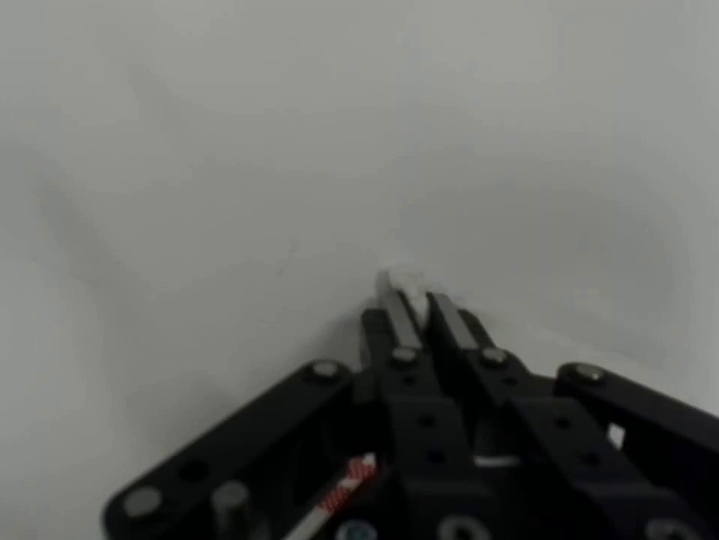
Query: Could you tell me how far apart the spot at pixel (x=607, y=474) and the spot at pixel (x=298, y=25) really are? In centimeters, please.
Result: 12.8
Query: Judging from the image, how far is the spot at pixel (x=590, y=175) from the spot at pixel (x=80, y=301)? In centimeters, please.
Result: 16.0
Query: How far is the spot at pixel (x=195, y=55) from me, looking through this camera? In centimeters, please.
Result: 14.4
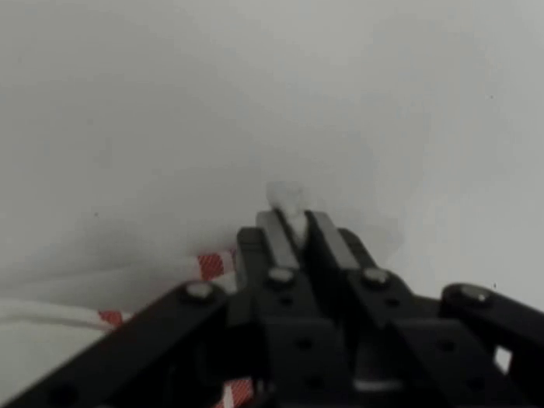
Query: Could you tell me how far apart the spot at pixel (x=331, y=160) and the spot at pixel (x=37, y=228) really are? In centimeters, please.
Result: 13.1
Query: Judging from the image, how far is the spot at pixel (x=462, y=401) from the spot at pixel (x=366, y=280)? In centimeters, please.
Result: 4.4
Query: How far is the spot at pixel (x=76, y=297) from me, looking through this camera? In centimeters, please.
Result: 23.6
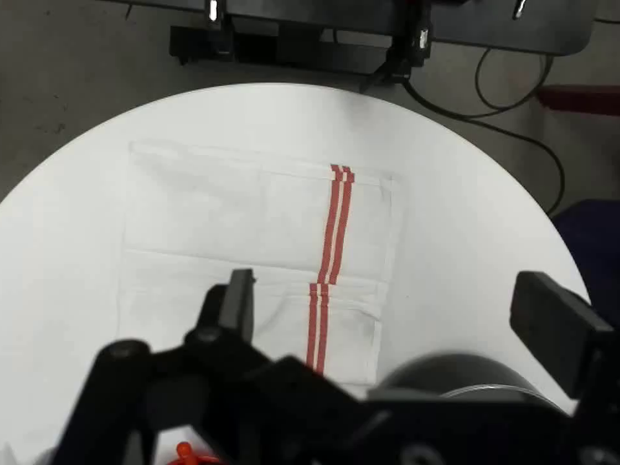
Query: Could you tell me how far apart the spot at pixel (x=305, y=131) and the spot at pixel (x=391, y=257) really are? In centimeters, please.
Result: 19.3
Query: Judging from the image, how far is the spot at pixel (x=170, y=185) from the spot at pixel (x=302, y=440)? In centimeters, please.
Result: 52.8
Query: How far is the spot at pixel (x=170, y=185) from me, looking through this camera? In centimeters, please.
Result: 57.3
